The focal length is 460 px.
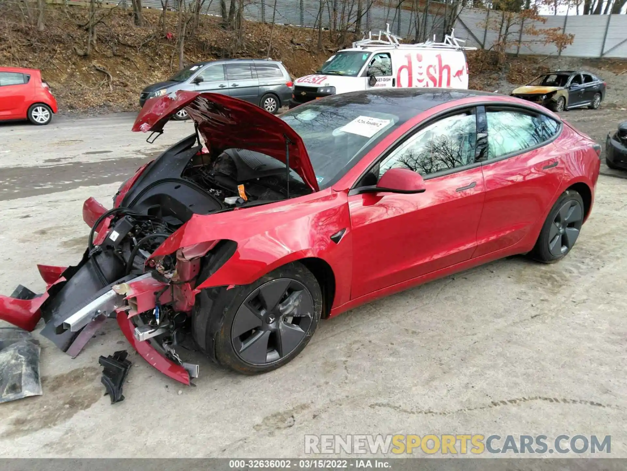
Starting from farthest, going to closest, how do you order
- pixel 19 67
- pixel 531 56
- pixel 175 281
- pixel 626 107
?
1. pixel 531 56
2. pixel 626 107
3. pixel 19 67
4. pixel 175 281

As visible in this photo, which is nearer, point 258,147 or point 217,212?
point 217,212

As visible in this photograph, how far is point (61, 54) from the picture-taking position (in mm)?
17250

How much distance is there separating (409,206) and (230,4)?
2494cm

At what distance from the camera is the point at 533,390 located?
281 centimetres

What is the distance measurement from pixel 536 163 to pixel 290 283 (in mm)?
2453

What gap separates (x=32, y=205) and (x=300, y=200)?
15.3ft

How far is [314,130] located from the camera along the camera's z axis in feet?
11.7

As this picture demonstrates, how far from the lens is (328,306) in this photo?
121 inches

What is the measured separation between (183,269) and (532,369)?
230cm

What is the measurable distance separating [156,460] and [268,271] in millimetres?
1099

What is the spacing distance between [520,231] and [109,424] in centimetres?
337

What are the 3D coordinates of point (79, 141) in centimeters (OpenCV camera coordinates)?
(-522, -210, 1022)

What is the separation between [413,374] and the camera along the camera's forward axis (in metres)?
2.92

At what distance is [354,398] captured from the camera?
107 inches

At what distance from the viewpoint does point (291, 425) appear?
8.24 ft

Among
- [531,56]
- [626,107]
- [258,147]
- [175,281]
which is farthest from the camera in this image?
[531,56]

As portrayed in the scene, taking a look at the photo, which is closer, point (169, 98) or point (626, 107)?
point (169, 98)

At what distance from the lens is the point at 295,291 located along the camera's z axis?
281 centimetres

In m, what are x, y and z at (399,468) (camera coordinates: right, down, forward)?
(0.43, 1.17, 2.30)

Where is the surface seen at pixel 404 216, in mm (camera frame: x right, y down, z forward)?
(615, -127, 3105)

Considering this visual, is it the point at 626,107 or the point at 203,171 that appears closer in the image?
the point at 203,171

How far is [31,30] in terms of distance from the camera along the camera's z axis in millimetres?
17250
